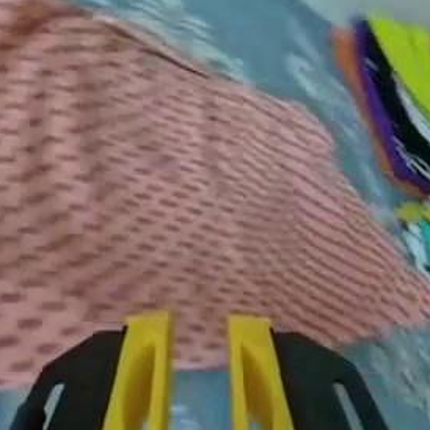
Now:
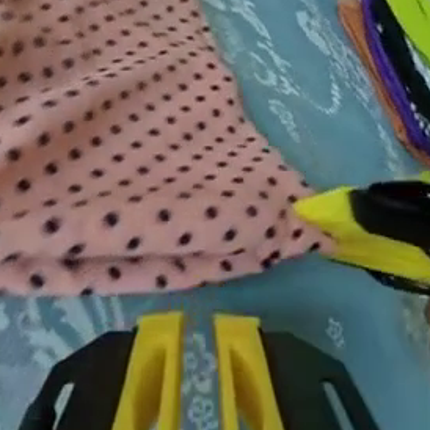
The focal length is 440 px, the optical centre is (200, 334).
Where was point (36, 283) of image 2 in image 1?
hidden
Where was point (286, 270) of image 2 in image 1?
hidden
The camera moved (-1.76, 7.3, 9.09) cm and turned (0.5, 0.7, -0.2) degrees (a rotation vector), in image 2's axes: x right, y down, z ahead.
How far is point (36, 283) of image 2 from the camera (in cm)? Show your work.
Same point in image 1: hidden, so can't triangulate
Estimated depth: about 24.0 cm
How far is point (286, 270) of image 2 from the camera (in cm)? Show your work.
Same point in image 1: hidden, so can't triangulate
Estimated depth: about 43.0 cm
